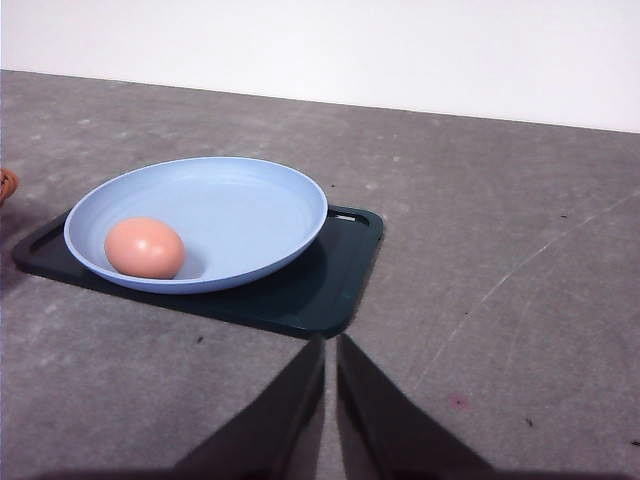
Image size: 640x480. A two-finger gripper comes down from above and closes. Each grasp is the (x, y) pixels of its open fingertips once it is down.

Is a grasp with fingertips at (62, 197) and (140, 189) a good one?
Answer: No

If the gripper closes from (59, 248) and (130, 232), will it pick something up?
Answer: Yes

